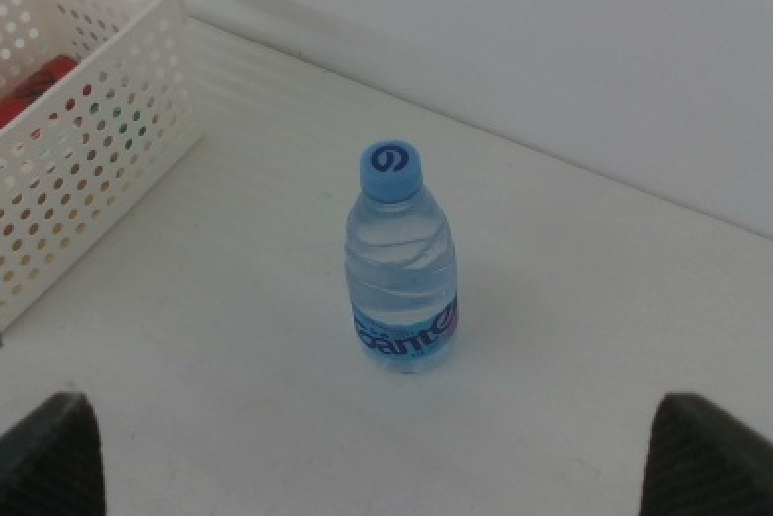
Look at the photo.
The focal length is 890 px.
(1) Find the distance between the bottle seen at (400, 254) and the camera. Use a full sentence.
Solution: Along the camera's viewing axis, the bottle seen at (400, 254) is 47.1 cm out.
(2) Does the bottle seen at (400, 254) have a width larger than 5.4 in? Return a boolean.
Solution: False
